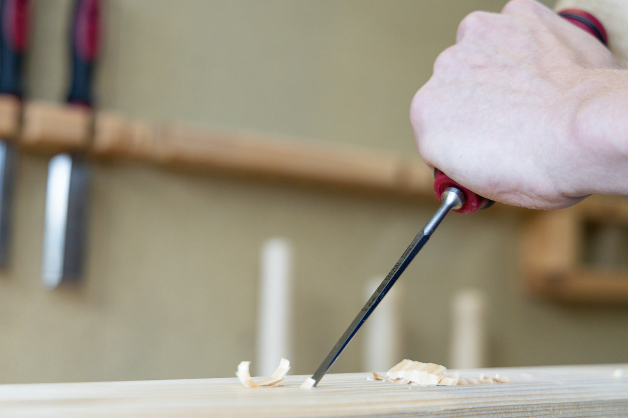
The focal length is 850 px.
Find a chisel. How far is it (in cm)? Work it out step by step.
Position in the image: (450, 203)
Opposite edges: (308, 385), (591, 15)
Apparent span = √((591 − 308)² + (385 − 15)²) = 466 px
Real span ≈ 24.2 cm
Distance from the camera = focal length × real span / apparent span = 850 × 24.2 / 466 = 44.1 cm
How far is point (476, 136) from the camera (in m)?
0.430
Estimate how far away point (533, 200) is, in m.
0.425
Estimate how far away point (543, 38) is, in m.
0.459
